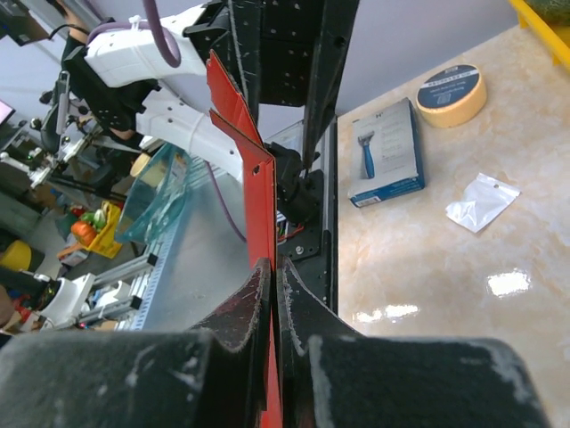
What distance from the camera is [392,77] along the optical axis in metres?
0.74

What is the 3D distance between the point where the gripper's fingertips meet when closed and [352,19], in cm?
16.5

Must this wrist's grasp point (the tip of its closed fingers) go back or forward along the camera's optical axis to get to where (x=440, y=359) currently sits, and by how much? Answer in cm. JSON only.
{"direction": "back", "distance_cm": 11.7}

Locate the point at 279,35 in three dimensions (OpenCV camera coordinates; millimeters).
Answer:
(-4, -125, 239)

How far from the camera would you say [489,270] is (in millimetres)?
400

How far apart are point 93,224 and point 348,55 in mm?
3205

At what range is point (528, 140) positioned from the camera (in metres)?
0.46

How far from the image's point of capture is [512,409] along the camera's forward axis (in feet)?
0.10

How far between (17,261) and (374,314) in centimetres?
536.3

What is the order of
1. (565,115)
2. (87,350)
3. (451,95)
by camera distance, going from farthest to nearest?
(451,95) → (565,115) → (87,350)

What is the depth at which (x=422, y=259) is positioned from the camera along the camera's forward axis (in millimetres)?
460

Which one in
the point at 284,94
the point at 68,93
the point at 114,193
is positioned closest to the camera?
the point at 284,94

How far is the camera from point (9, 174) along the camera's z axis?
14.431 ft

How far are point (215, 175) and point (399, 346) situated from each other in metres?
0.98

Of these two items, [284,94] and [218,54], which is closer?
[284,94]

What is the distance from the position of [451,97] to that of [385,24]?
23.3cm

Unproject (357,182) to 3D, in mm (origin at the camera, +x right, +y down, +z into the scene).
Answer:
(118, -56, 569)

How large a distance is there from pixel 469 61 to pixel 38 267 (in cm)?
509.1

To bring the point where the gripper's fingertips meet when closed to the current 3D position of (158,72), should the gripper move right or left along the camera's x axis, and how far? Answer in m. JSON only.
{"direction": "left", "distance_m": 0.149}

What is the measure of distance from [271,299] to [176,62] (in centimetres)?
34.7

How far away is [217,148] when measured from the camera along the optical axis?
520 millimetres

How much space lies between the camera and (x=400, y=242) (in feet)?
1.63

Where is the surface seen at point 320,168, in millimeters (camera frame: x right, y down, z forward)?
(71, -96, 701)

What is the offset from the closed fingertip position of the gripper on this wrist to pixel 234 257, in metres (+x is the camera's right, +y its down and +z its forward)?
(-0.098, 0.062, 0.562)

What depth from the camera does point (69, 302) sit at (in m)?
0.96

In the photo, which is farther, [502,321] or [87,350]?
[502,321]

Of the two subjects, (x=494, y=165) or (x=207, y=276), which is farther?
(x=207, y=276)
